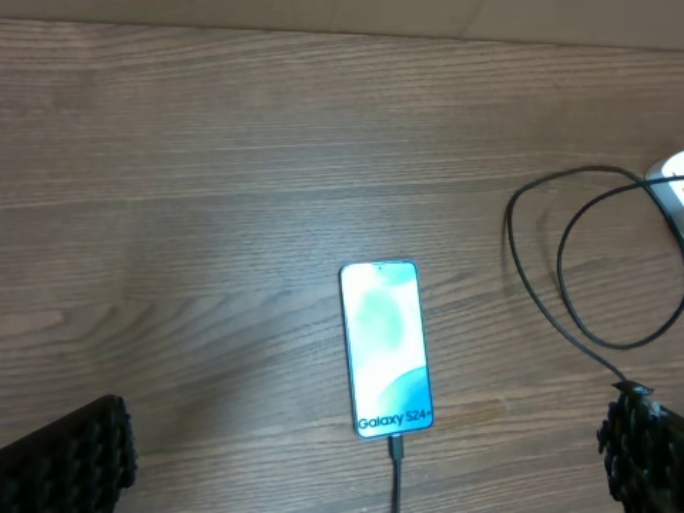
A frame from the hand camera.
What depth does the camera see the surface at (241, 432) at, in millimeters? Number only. 399
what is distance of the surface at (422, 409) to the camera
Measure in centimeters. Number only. 42.8
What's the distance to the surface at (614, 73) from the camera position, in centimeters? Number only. 54.7
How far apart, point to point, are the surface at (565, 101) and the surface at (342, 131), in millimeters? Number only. 270
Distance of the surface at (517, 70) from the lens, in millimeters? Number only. 516
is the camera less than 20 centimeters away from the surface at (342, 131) no
